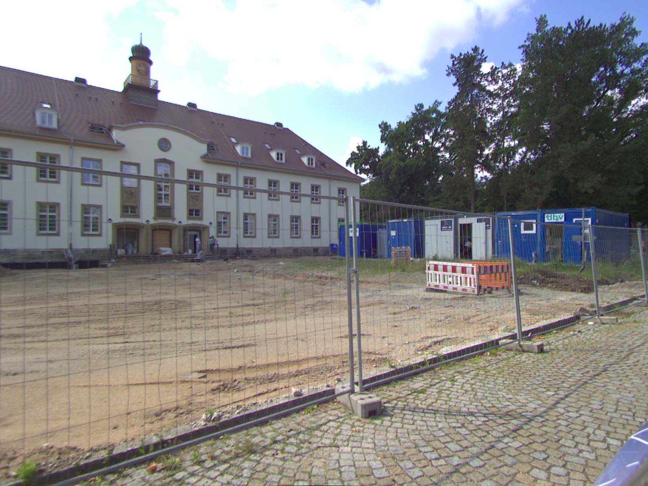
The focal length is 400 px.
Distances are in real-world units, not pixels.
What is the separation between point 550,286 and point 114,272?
24057mm

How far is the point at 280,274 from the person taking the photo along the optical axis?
951 inches

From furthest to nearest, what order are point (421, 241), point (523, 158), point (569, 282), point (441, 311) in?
point (523, 158), point (421, 241), point (569, 282), point (441, 311)

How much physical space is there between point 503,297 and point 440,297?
2.08 meters

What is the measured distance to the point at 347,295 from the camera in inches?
591

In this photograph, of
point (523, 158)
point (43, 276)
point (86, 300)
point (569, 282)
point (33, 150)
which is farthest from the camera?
point (523, 158)

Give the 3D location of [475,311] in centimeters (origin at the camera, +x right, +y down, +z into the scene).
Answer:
(400, 174, 1067)

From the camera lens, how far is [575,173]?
1402 inches

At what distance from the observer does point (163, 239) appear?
37.3 m

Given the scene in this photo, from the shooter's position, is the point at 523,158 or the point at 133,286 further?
the point at 523,158

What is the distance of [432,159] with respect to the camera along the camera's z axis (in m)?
63.5

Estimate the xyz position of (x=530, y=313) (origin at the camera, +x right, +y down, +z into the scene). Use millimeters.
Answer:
(5258, 1718, 10297)

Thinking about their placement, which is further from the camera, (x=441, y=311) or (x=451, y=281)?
(x=451, y=281)

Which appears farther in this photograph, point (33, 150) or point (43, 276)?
point (33, 150)

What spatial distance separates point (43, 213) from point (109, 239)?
5.03m

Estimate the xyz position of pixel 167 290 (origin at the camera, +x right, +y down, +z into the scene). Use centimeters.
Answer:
(-649, 189, 1668)

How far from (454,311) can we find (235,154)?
35.6 metres

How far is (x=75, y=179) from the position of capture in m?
32.2

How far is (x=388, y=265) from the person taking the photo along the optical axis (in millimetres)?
22993

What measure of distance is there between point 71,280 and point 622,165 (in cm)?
4325

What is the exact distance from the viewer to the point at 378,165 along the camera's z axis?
2595 inches

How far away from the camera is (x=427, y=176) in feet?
215

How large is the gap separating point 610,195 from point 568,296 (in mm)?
36102
